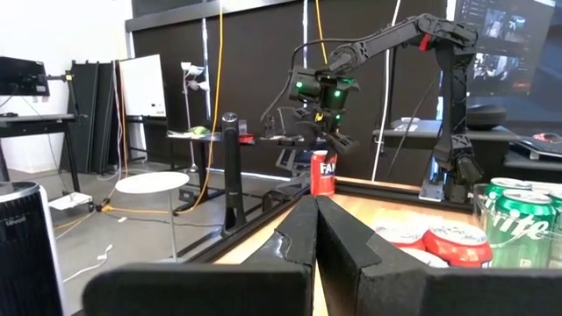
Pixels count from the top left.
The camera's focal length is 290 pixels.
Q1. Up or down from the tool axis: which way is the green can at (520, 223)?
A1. Shift down.

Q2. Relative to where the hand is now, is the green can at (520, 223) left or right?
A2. Right, judging by the image.

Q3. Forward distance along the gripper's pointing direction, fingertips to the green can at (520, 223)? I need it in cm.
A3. About 25.0 cm.

